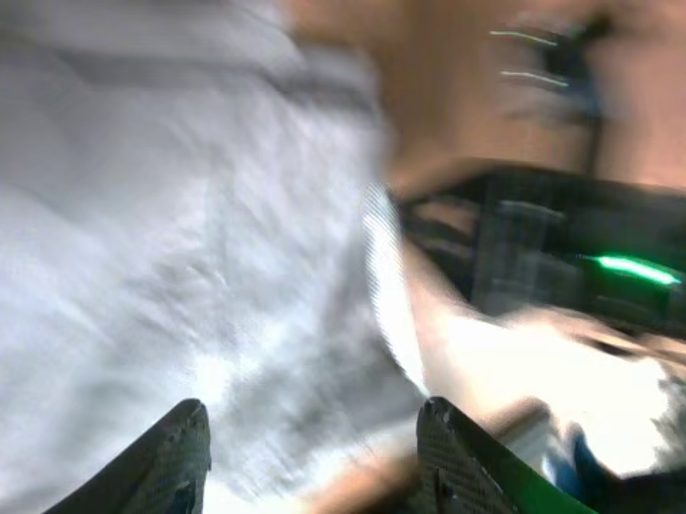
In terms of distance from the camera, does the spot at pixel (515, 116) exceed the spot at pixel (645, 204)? yes
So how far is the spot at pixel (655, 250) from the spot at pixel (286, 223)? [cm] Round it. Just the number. 19
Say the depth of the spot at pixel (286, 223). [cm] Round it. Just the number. 29
